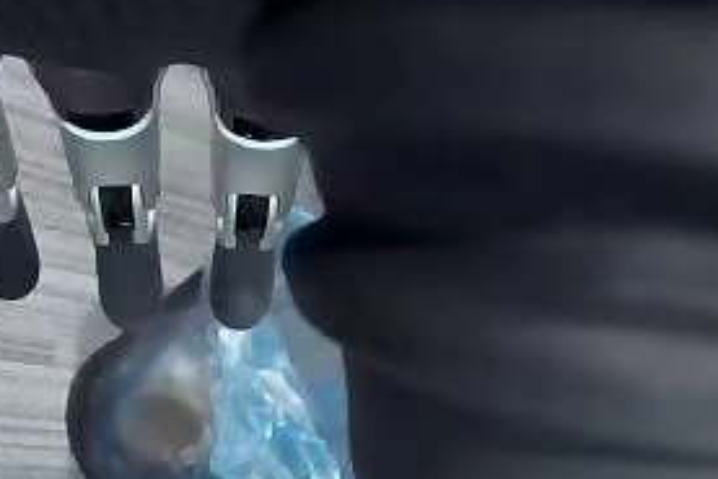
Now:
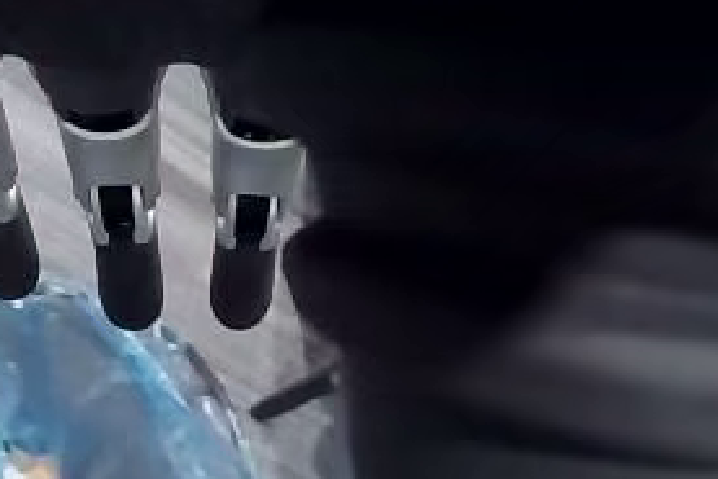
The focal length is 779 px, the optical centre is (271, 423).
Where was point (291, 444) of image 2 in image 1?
hidden
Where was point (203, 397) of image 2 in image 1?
hidden
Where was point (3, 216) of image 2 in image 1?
on the gripper
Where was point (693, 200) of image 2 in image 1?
on the gripper
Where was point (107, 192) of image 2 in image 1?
on the gripper
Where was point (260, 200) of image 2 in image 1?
on the gripper
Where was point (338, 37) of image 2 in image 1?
on the gripper
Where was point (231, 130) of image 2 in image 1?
on the gripper
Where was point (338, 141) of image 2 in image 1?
on the gripper
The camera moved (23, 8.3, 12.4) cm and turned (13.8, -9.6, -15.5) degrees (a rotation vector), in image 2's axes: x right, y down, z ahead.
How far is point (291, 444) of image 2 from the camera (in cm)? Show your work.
Match in image 1: hidden, so can't triangulate
Depth ≈ 82.6 cm
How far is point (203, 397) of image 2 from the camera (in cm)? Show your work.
Match in image 1: hidden, so can't triangulate
Depth ≈ 48.0 cm
